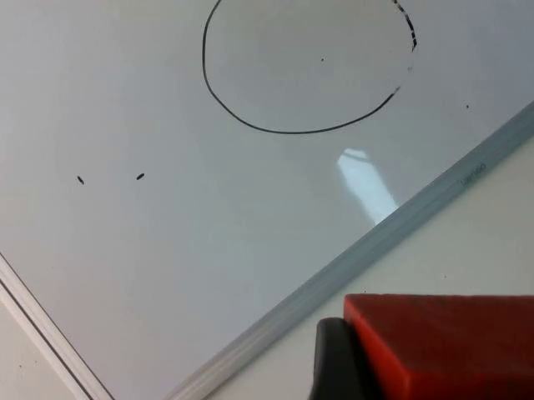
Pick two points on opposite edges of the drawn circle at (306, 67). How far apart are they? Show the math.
Physical span ≈ 14.3 cm
Edges: (203, 67), (410, 67)
Span in pixels = 410 − 203 = 207 px
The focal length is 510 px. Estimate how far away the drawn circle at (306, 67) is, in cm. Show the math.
Distance from the camera = focal length × physical span / span in pixels = 510 × 14.3 / 207 = 35.2 cm
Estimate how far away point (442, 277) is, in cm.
35.5
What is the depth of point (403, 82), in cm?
35.6
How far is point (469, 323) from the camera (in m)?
0.11
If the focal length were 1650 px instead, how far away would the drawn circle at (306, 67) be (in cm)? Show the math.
Distance from the camera = focal length × physical span / span in pixels = 1650 × 14.3 / 207 = 114.0 cm
